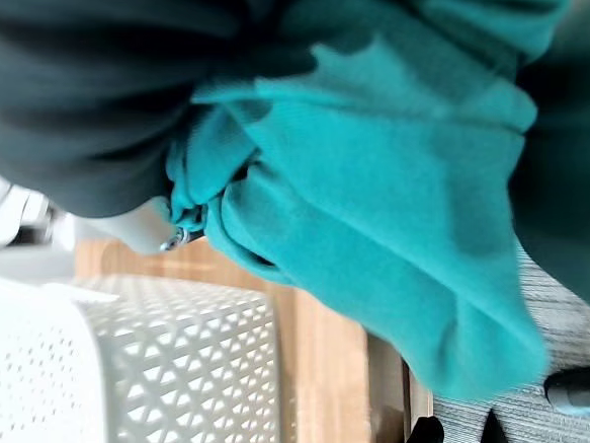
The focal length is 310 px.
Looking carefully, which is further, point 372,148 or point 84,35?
point 372,148

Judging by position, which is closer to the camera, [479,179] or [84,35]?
[84,35]

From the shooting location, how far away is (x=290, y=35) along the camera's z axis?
0.246 ft

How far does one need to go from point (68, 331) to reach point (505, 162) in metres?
0.179

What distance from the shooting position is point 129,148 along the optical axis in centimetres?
8.1

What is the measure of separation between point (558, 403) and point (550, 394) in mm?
20

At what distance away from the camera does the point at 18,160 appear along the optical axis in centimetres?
7.7

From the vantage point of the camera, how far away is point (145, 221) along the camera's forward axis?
0.347ft

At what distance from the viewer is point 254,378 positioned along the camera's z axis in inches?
8.07

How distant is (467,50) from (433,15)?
0.44 inches

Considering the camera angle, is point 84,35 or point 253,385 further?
point 253,385

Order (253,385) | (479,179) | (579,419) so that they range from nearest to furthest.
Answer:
(479,179)
(253,385)
(579,419)

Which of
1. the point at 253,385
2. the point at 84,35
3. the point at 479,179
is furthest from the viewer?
the point at 253,385

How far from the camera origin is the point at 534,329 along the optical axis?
83mm

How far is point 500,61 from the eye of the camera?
0.245 ft

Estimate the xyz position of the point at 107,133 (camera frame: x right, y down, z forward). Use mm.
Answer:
(-45, -21, 72)

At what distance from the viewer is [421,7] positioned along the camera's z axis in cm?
6.9

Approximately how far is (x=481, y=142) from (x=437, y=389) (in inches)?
2.98

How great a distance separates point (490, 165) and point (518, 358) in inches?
2.19

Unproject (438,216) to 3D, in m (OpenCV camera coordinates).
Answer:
(0.035, -0.001, 0.076)

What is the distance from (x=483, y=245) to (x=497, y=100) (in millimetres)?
33

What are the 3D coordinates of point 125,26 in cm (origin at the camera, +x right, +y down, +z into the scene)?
(-3.1, -3.5, 5.5)

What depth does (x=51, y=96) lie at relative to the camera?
0.062m
